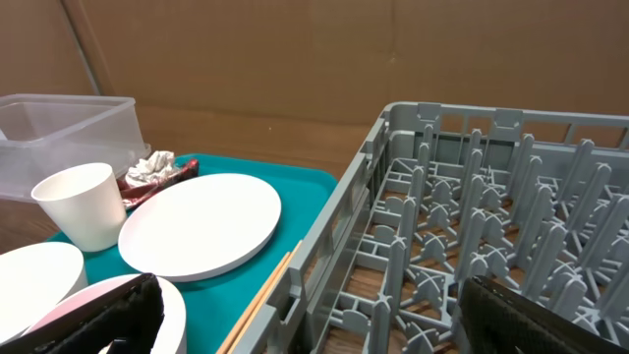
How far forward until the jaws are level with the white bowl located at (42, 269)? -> approx. 6.7 inches
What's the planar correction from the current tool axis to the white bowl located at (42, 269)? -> 10.5 inches left / 5.7 inches down
